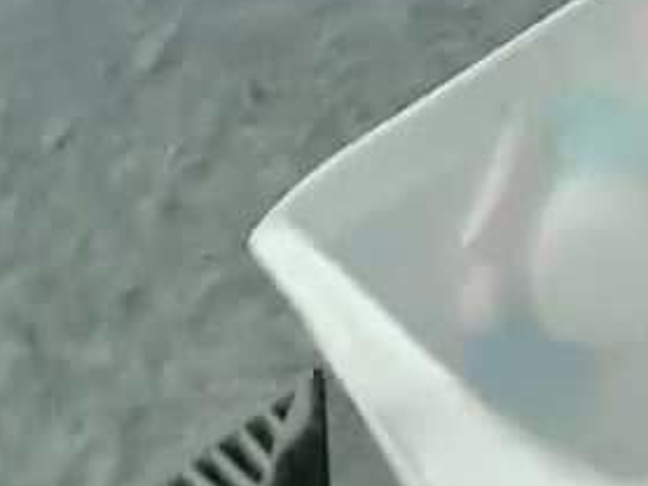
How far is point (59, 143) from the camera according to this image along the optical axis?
0.285m

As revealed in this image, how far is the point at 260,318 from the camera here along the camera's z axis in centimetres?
24.4

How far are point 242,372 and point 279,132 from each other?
6.7 centimetres

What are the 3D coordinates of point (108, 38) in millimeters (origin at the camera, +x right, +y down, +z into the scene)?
(-60, -57, 302)

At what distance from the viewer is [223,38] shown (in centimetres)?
29.2

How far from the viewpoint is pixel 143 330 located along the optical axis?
25.1 cm

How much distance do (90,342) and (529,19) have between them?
0.450 feet

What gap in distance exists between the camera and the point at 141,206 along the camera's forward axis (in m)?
0.269

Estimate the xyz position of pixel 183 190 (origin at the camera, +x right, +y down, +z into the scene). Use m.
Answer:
(-0.035, -0.013, 0.269)

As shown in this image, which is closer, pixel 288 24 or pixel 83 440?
pixel 83 440

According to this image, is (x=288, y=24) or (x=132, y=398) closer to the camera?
(x=132, y=398)

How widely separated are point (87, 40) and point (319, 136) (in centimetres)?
7.9

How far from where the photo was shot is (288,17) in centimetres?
29.1

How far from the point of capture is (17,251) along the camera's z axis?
0.271 m

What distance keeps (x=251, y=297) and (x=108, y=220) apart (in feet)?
0.150

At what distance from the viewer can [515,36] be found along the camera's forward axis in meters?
0.272
